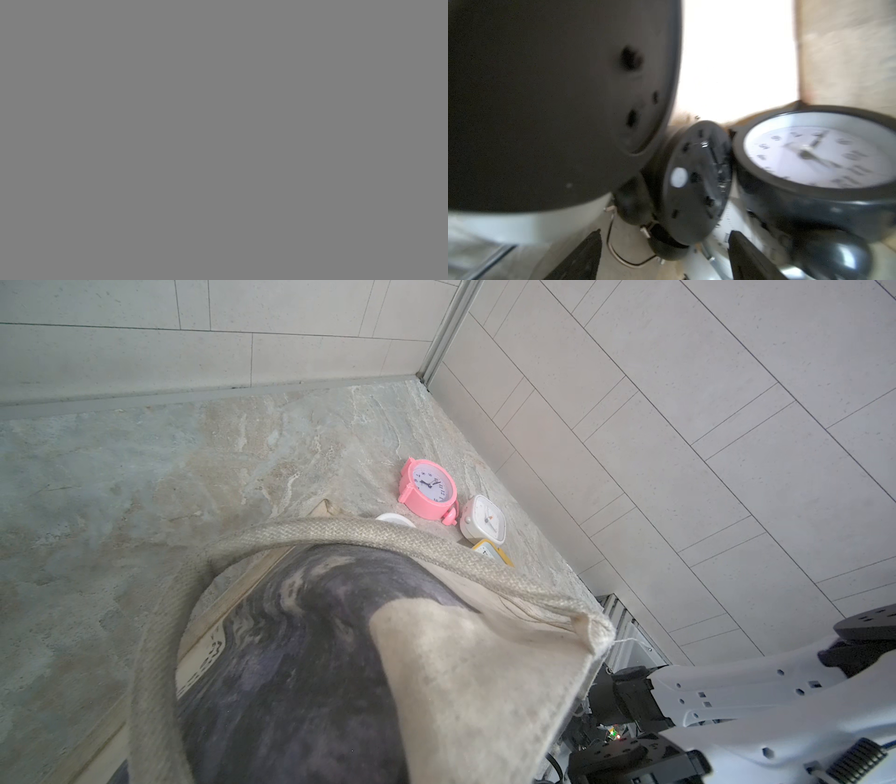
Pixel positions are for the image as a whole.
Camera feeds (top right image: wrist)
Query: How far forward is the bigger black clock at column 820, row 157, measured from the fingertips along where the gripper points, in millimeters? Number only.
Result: 40
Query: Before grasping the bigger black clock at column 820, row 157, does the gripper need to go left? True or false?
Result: false
